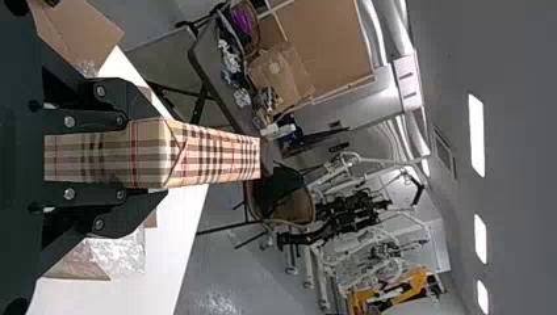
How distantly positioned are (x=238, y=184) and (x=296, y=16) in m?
1.954

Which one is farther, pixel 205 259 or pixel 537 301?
pixel 537 301

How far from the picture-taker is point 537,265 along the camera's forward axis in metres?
3.404

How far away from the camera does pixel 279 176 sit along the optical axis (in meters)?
2.087

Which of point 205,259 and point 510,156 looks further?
point 510,156

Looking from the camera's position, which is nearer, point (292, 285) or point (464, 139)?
point (292, 285)

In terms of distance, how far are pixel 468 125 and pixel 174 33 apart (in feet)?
12.433

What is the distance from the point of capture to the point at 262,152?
158.2 cm

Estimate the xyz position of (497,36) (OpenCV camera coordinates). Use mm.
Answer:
(1944, -1092, 2567)

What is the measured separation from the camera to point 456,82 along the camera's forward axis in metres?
3.652

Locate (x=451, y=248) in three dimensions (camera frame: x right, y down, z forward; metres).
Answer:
(4.199, 2.316, 7.065)

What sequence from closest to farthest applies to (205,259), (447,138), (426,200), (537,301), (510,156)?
(205,259) < (510,156) < (537,301) < (447,138) < (426,200)

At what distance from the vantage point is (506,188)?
3.441 m

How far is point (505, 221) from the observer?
379.5 centimetres

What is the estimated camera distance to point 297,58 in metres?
1.792

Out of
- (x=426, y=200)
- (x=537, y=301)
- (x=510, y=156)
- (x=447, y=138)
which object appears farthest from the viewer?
(x=426, y=200)

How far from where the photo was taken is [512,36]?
2384 millimetres

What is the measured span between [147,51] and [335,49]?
2.248 metres

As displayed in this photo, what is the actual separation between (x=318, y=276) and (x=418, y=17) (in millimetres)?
4010

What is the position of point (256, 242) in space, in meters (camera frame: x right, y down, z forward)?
(-0.267, 0.882, 2.917)

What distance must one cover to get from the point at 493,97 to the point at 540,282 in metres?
2.436

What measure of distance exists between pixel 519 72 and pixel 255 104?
2389 millimetres

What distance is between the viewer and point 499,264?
4.546 metres
